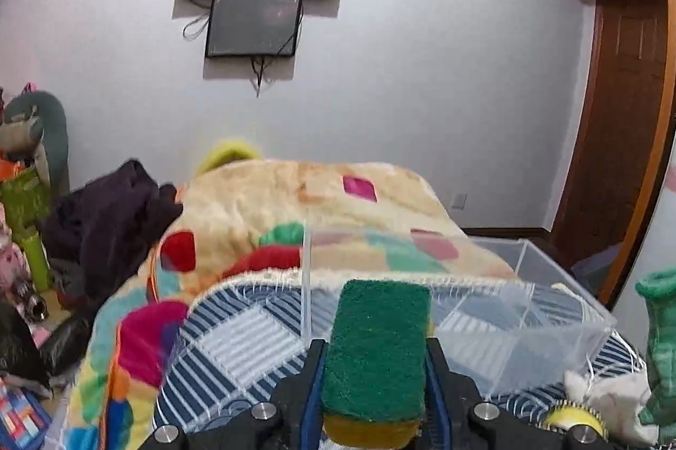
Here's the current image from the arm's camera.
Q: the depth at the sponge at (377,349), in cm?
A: The camera is separated from the sponge at (377,349) by 10.7 centimetres.
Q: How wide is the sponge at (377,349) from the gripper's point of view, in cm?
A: Side to side, the width of the sponge at (377,349) is about 3.2 centimetres.
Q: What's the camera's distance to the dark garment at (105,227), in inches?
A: The distance between the lens and the dark garment at (105,227) is 19.8 inches.
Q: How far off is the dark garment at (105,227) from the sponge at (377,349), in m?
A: The sponge at (377,349) and the dark garment at (105,227) sit about 0.689 metres from each other.
